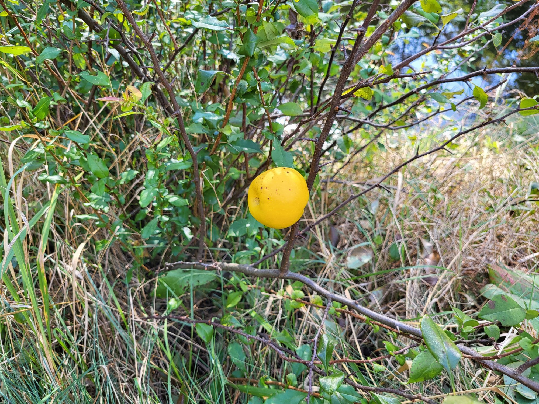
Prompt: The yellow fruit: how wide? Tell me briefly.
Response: 2.0 inches

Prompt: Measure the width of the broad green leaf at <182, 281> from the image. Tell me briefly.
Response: Best guess: 1.1 inches.

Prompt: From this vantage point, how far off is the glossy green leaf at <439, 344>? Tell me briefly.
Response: Depth: 12.5 inches.

